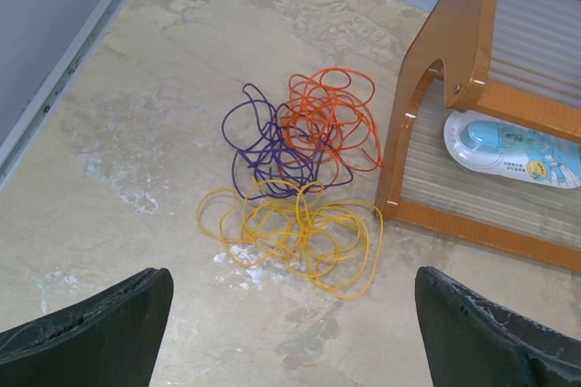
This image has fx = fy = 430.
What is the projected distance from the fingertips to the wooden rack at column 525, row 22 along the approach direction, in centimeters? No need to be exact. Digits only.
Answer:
23
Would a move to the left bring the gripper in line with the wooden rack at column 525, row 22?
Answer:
No
